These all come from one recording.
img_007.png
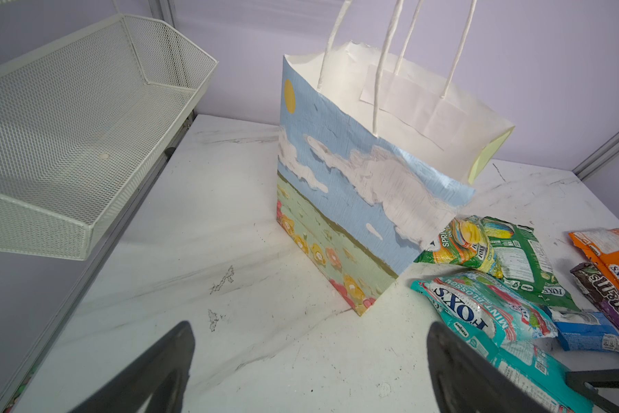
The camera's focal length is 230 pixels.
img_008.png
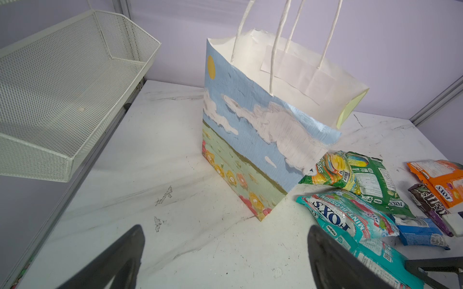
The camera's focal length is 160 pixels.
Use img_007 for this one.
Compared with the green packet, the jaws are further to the left in the image.
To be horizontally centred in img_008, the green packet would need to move left.
